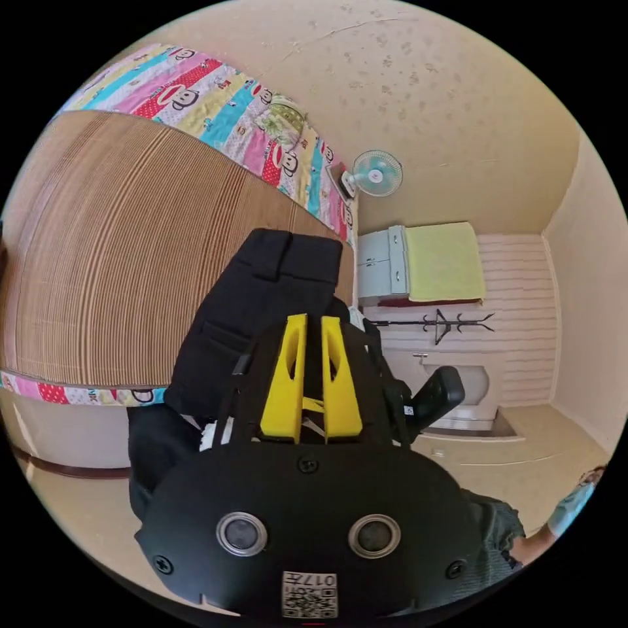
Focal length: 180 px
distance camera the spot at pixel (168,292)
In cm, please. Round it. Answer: Its depth is about 43 cm.
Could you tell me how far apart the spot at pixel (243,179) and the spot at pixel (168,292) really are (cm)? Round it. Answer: ~54 cm
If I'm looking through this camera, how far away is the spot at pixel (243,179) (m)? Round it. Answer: About 0.58 m.
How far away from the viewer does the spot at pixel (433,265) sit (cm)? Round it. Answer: 181 cm from the camera.
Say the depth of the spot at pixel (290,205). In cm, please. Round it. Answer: Depth: 80 cm.
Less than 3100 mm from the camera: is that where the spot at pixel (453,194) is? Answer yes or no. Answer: Yes.
